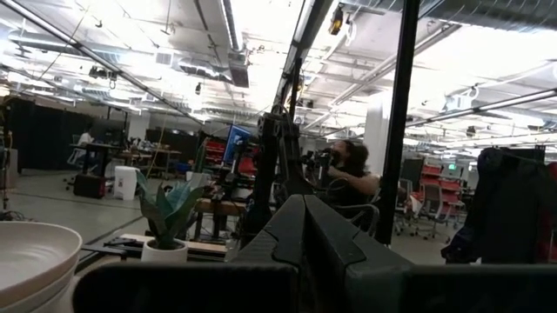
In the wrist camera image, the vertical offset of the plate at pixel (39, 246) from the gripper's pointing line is 11.7 cm down.
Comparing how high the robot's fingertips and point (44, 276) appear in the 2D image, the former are higher.
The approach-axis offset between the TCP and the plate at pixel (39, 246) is 12.8 cm.
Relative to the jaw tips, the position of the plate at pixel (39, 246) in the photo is lower.
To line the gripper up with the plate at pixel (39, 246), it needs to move 24.4 cm to the left.
